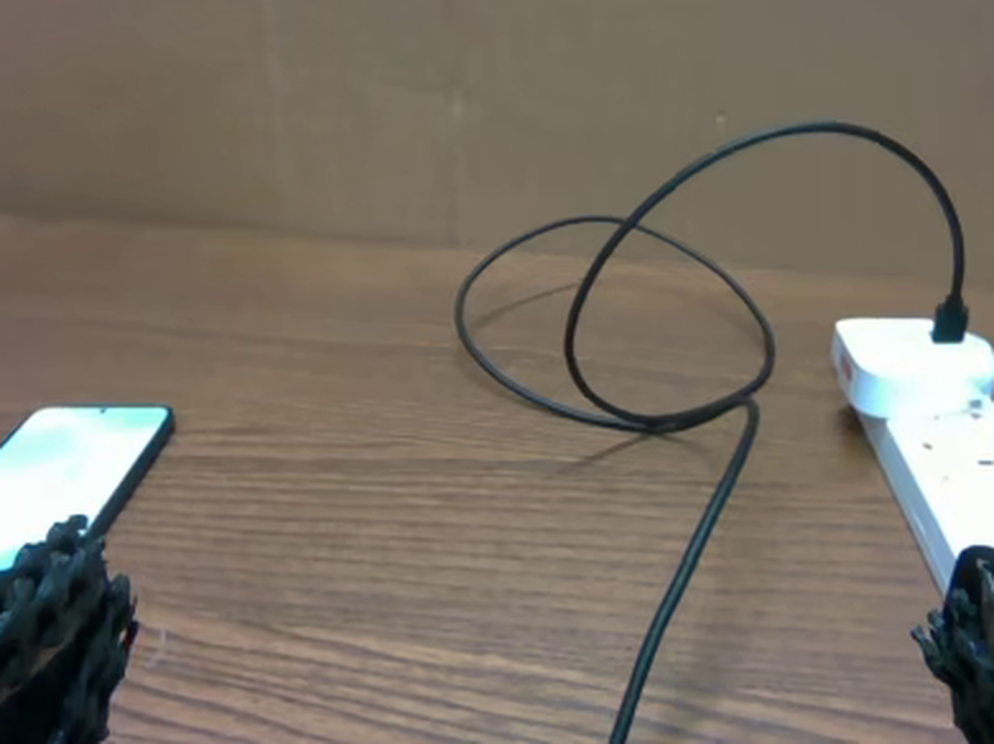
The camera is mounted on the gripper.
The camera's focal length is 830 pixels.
Q1. After a 4 inches push forward along its pointing axis, is the end effector still shy of the phone?
A1. Yes

Q2. Does the phone lie on the left-hand or right-hand side of the gripper? Tell me briefly.
A2. My answer: left.

